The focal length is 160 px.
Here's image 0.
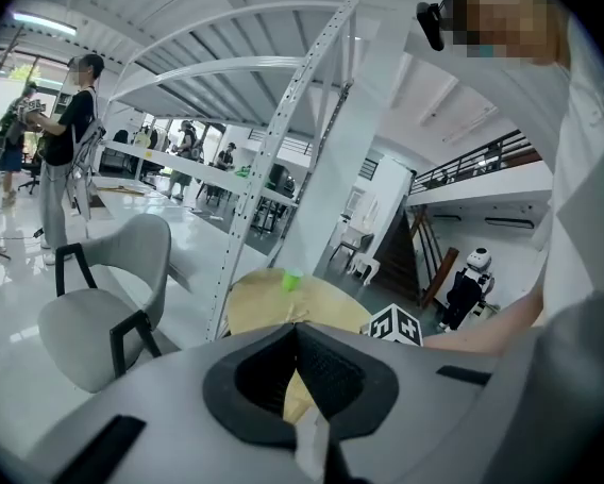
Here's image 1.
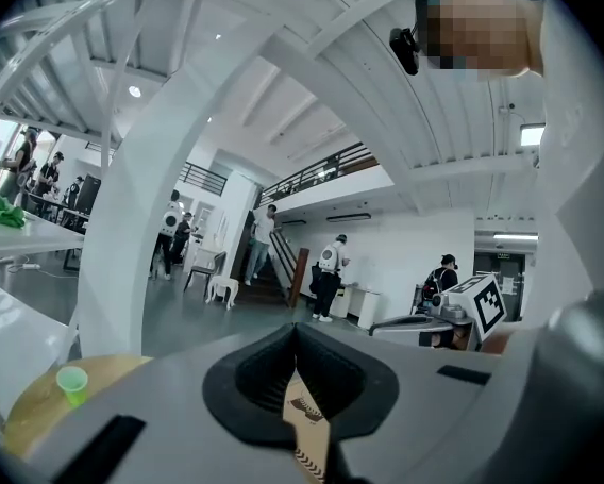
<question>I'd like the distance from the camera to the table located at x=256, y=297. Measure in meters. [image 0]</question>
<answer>About 0.49 m.</answer>
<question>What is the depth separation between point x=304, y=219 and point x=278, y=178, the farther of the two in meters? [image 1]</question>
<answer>About 1.20 m.</answer>
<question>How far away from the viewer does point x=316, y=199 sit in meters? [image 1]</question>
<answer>About 3.61 m.</answer>
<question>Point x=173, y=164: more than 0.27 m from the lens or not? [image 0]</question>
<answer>Yes.</answer>
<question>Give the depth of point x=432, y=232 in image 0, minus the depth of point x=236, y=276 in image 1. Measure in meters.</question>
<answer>0.84 m.</answer>
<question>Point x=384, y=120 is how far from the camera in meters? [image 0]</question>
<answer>About 4.74 m.</answer>
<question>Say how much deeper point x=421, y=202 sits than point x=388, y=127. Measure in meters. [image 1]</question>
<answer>About 1.04 m.</answer>
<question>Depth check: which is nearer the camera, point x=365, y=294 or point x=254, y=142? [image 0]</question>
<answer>Point x=365, y=294.</answer>
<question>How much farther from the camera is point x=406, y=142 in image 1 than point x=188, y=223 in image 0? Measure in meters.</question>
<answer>0.73 m.</answer>
